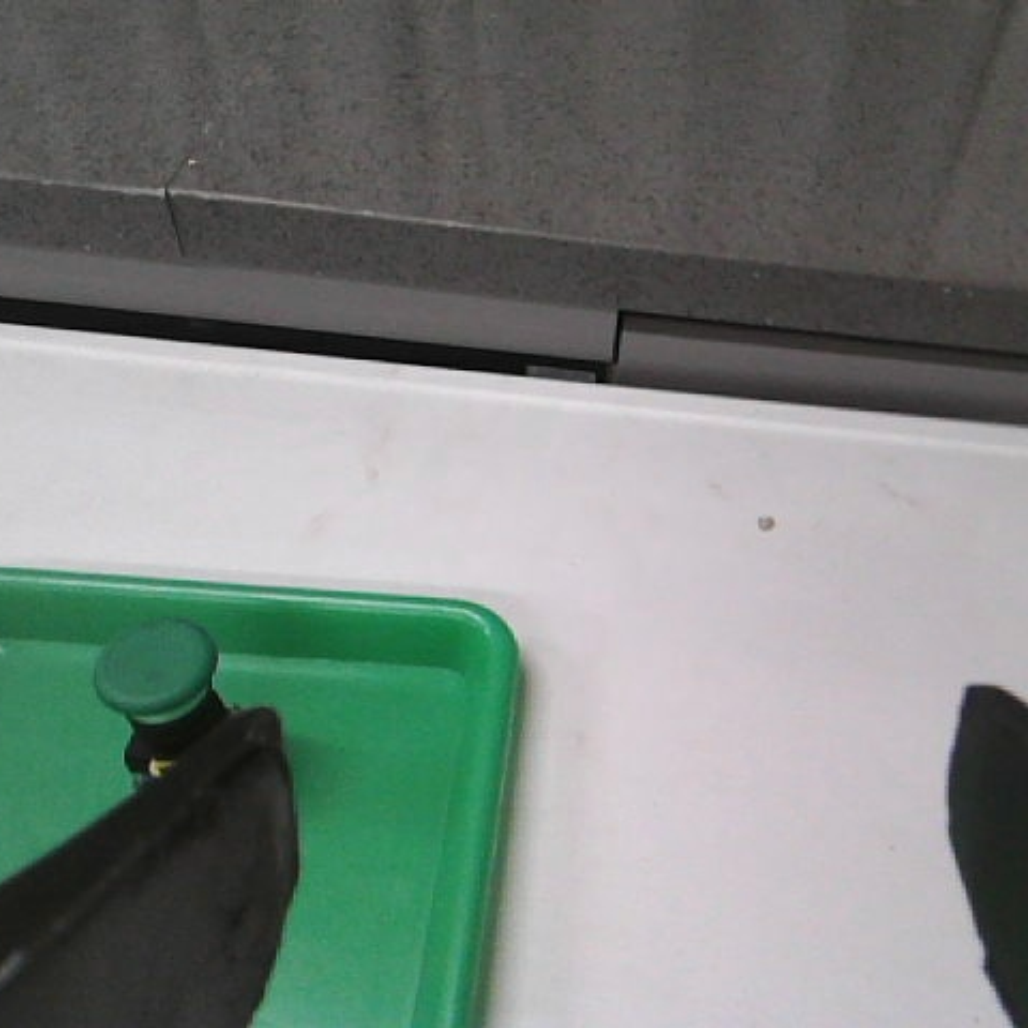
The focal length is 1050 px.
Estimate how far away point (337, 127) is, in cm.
57.3
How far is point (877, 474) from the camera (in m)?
0.561
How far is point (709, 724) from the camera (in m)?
0.447
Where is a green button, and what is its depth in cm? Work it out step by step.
Location: (155, 673)
Edges: (156, 622), (156, 722)
Span in pixels = 722 − 622 = 100 px
True span ≈ 3.5 cm
Depth = focal length × true span / span in pixels = 1050 × 3.5 / 100 = 36.8 cm
